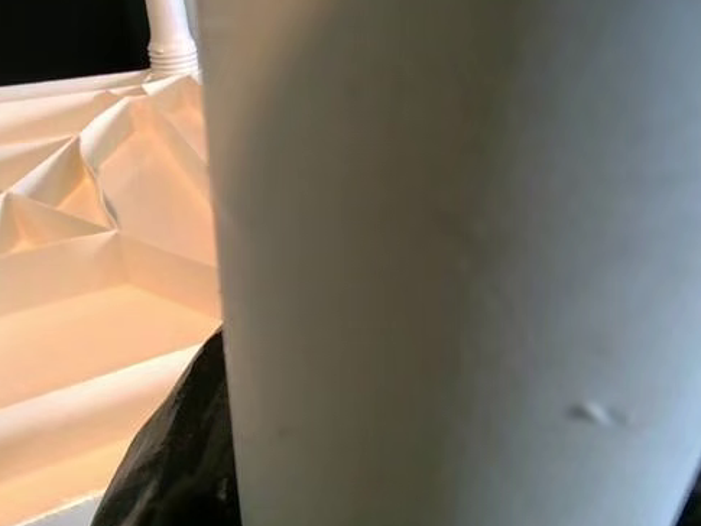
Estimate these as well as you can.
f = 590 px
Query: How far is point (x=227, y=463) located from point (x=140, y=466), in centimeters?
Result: 0.9 centimeters
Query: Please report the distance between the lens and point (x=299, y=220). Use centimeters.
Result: 5.4 centimeters
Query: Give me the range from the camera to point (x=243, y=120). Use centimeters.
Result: 5.5 centimeters
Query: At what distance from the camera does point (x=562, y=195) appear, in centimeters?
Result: 4.8 centimeters
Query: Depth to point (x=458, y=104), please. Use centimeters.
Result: 4.6 centimeters
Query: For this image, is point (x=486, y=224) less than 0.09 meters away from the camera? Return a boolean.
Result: True
